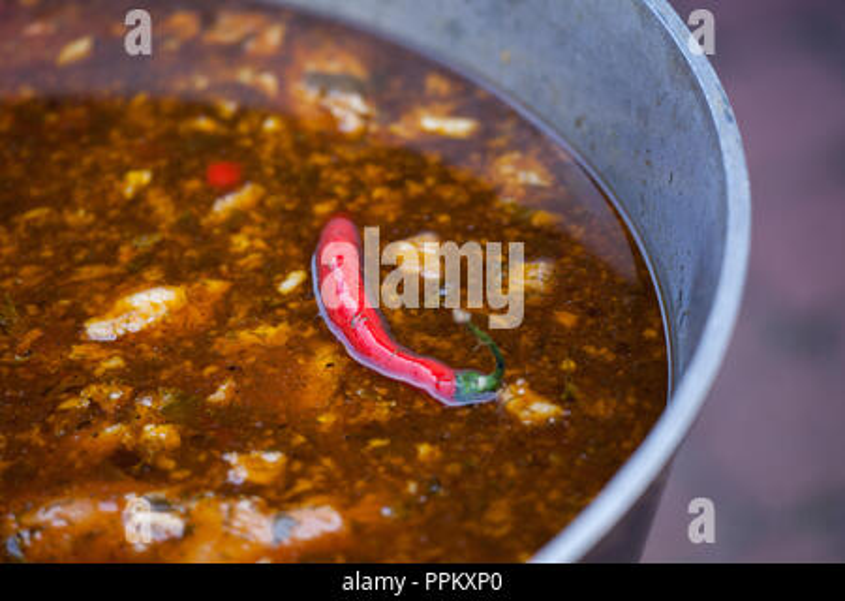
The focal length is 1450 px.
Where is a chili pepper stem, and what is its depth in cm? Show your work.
Position in the image: (477, 380)
Edge pixels: (474, 400), (489, 335)
Span in the image = sqrt((489 - 474)^2 + (400 - 335)^2) = 67 px
Physical span ≈ 2.3 cm
Depth = focal length * physical span / span in the image = 1450 * 2.3 / 67 = 49.8 cm
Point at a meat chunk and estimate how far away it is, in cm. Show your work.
Position in the image: (136, 312)
Edge pixels: (87, 335), (183, 292)
Span in the image = sqrt((183 - 87)^2 + (335 - 292)^2) = 105 px
Physical span ≈ 3.9 cm
Depth = focal length * physical span / span in the image = 1450 * 3.9 / 105 = 53.9 cm
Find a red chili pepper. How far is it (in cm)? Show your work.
Position in the image: (374, 331)
Edge pixels: (312, 258), (476, 402)
Span in the image = sqrt((476 - 312)^2 + (402 - 258)^2) = 218 px
Physical span ≈ 7.9 cm
Depth = focal length * physical span / span in the image = 1450 * 7.9 / 218 = 52.5 cm
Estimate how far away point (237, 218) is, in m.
0.574
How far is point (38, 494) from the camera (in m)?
0.488
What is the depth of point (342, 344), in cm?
52.6
